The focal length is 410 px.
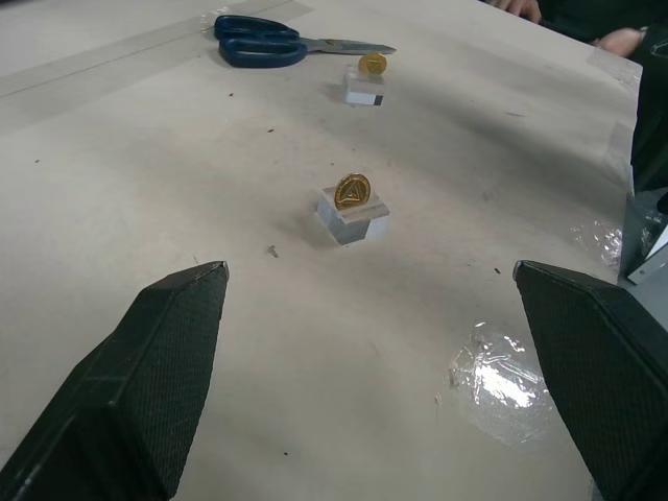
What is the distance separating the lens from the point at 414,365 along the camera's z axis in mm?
189

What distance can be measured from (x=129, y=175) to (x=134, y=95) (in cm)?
8.8

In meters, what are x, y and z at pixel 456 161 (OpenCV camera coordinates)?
(0.090, -0.067, 0.308)

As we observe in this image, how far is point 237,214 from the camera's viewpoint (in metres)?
0.228

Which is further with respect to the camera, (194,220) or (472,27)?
(472,27)

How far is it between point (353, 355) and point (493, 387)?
0.219ft

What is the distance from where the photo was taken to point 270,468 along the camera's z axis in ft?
0.472

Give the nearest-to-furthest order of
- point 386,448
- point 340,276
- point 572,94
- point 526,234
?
point 386,448, point 340,276, point 526,234, point 572,94

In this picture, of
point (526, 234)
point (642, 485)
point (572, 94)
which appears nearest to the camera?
point (642, 485)

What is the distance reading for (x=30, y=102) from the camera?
0.256 m

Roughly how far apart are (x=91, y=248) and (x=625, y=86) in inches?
22.98

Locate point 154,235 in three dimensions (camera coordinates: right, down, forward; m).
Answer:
(-0.090, -0.008, 0.207)

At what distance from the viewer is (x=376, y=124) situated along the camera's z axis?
319 mm

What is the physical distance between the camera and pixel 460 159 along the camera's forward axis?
1.021 feet

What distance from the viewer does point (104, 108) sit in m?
0.268

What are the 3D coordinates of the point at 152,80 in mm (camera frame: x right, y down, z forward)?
(-133, -125, 301)

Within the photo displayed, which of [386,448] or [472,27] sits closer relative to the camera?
[386,448]

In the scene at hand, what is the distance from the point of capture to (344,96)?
33.7cm

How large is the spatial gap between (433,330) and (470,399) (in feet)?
0.118

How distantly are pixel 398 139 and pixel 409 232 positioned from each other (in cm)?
9.8

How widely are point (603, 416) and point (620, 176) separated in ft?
1.135

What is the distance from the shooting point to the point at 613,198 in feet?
1.042
